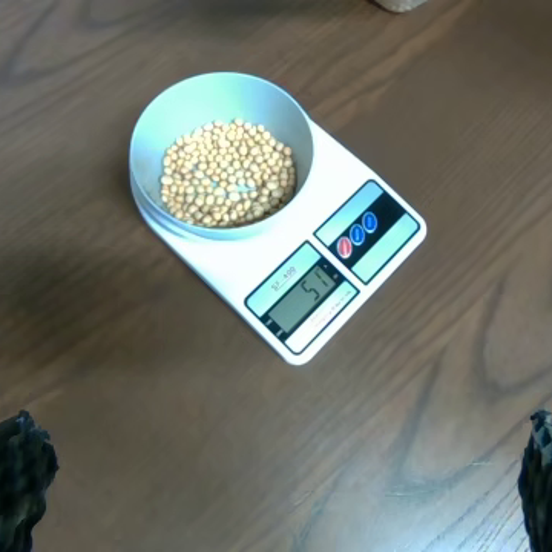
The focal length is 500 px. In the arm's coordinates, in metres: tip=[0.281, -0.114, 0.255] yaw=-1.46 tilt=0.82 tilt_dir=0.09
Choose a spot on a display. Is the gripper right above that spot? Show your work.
Display: pixel (315, 284)
Where the gripper would land: (279, 461)
Error right in the picture ≈ 0.024 m
Error up in the picture ≈ 0.121 m
Picture right, in the arm's axes = (cos(yaw), sin(yaw)) = (cos(-1.46), sin(-1.46)) = (0.111, -0.994)
Picture up, in the arm's axes = (-sin(yaw), cos(yaw)) = (0.994, 0.111)
Move = error right * picture right + error up * picture up = 0.024 * (0.111, -0.994) + 0.121 * (0.994, 0.111) = (0.123, -0.010) m
New position = tip + move = (0.281, -0.114) + (0.123, -0.010) = (0.404, -0.124) m
Length of the move = sqrt(0.123^2 + (-0.010)^2) = 0.123 m
Lined up (within 0.02 m)? 0.123 >= 0.02, so no
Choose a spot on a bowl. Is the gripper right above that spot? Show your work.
Bowl: pixel (216, 97)
Where the gripper would land: (279, 461)
Error right in the picture ≈ -0.051 m
Error up in the picture ≈ 0.246 m
Picture right, in the arm's axes = (cos(yaw), sin(yaw)) = (cos(-1.46), sin(-1.46)) = (0.111, -0.994)
Picture up, in the arm's axes = (-sin(yaw), cos(yaw)) = (0.994, 0.111)
Move = error right * picture right + error up * picture up = -0.051 * (0.111, -0.994) + 0.246 * (0.994, 0.111) = (0.239, 0.078) m
New position = tip + move = (0.281, -0.114) + (0.239, 0.078) = (0.520, -0.036) m
Length of the move = sqrt(0.239^2 + 0.078^2) = 0.251 m
Lined up (within 0.02 m)? 0.251 >= 0.02, so no
